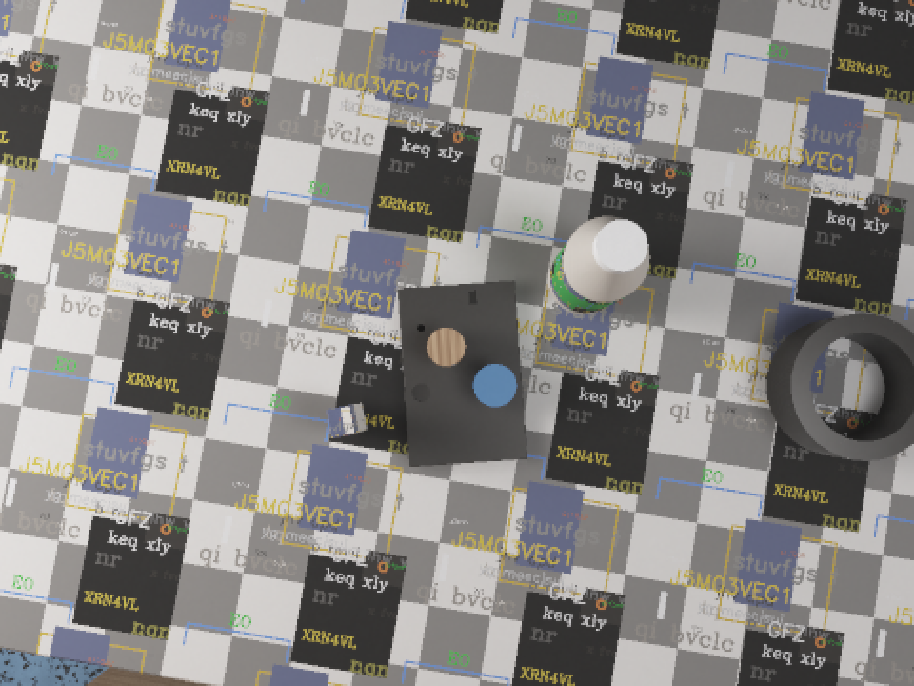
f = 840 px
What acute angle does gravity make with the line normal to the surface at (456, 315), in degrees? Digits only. 0
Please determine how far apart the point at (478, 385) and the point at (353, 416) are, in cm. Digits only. 9.4
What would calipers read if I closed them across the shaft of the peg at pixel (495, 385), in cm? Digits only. 3.1
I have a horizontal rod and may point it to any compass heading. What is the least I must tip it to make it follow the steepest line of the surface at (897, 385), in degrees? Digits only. 90
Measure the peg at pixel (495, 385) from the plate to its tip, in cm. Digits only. 2.4
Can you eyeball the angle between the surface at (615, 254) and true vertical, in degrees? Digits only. 89
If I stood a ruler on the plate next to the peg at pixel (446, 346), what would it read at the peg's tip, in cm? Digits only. 3.0
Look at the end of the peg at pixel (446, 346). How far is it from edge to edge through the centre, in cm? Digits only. 2.7
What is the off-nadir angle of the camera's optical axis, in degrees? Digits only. 3
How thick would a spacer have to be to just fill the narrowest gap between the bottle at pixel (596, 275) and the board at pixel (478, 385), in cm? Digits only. 2.6
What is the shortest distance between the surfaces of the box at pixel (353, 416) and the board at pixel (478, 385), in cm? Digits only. 3.1
